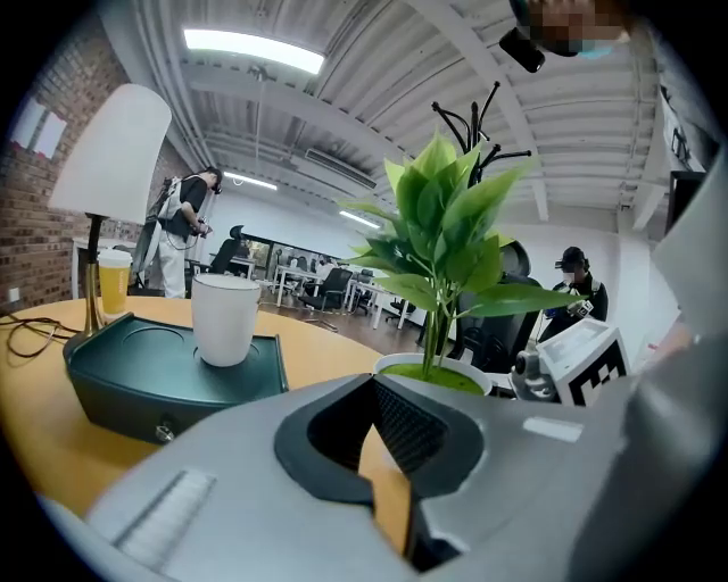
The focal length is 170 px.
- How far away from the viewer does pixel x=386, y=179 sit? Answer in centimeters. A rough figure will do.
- 300 cm.
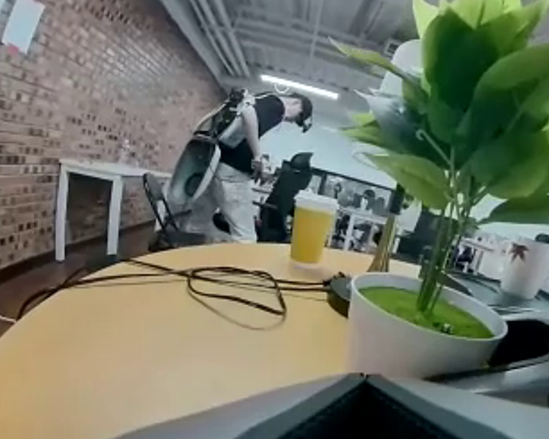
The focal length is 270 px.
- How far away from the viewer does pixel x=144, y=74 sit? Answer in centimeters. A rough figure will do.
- 257 cm.
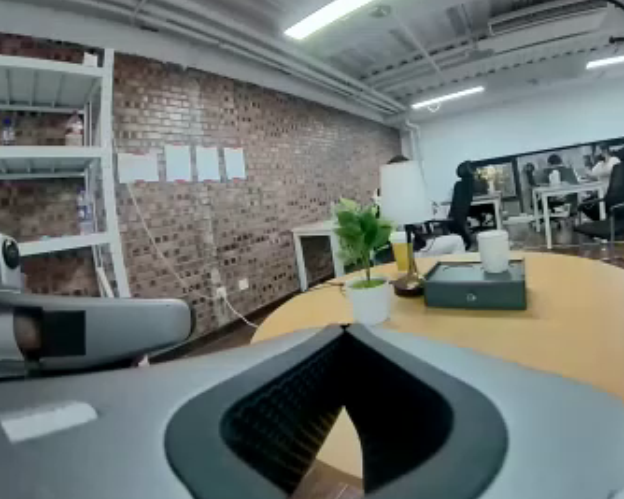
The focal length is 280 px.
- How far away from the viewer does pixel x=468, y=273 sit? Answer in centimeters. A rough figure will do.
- 64 cm.
